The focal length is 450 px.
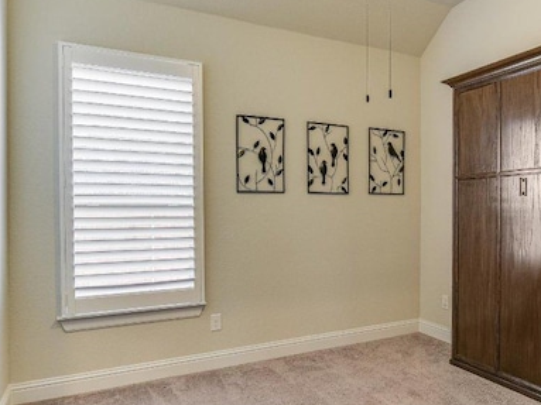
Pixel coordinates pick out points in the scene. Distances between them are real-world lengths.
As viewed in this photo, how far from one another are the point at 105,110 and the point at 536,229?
302cm

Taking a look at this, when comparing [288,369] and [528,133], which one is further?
[288,369]

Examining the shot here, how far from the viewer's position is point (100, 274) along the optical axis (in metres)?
3.26

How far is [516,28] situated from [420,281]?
8.01 ft

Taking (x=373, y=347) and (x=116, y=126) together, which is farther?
(x=373, y=347)

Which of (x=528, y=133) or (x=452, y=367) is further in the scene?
(x=452, y=367)

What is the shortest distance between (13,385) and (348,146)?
3.03 meters

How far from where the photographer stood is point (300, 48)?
392 centimetres

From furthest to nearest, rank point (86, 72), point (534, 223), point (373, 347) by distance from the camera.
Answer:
1. point (373, 347)
2. point (86, 72)
3. point (534, 223)

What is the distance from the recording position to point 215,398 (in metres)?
3.06

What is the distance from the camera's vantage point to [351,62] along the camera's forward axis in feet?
13.5

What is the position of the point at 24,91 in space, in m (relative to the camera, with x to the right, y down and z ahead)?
(-1.56, -0.72, 3.18)

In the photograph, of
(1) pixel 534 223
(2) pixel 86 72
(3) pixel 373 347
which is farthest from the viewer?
(3) pixel 373 347

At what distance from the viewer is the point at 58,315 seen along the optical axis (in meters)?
3.22

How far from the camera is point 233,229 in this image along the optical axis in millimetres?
3697

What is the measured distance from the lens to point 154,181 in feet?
11.2

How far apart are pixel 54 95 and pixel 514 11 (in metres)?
3.43

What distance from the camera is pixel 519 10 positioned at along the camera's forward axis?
10.8 feet

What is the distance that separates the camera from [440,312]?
13.4 feet

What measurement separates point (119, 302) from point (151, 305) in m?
0.22

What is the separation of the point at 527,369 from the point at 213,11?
3.45 meters

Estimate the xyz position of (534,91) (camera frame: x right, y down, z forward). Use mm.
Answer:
(1738, -737, 2748)

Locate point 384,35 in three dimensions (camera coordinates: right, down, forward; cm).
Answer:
(107, -155, 407)
